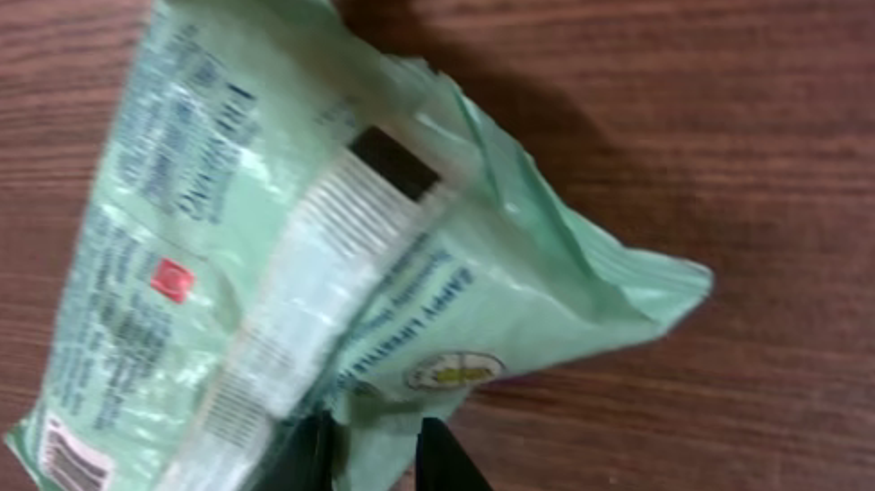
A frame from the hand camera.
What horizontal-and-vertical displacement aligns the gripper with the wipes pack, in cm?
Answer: 0 cm to the left, 4 cm up
